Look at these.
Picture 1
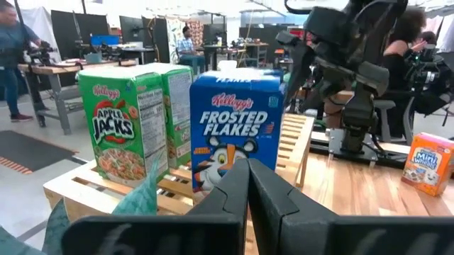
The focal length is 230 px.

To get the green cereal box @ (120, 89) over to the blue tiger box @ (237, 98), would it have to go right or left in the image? right
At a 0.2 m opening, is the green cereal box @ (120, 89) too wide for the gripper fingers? no
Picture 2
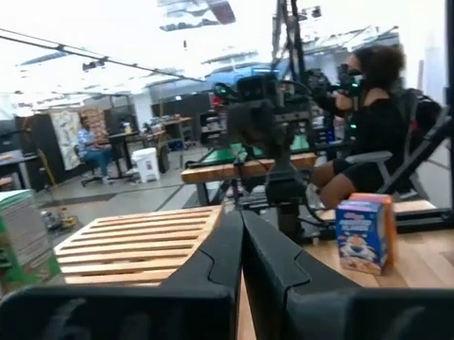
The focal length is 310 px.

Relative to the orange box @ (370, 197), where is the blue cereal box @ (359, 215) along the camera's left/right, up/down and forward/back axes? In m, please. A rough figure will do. left by 0.03 m; down by 0.03 m; back by 0.03 m
